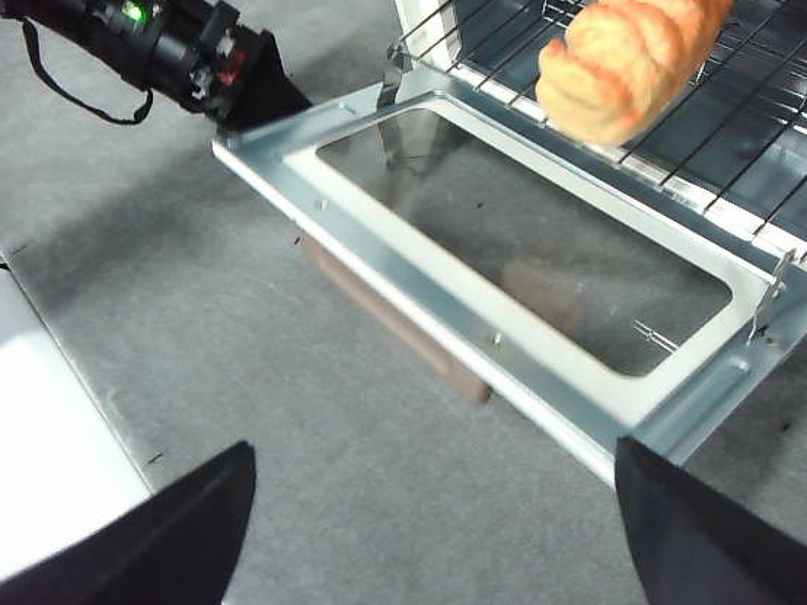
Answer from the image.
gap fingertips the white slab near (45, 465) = 358 millimeters
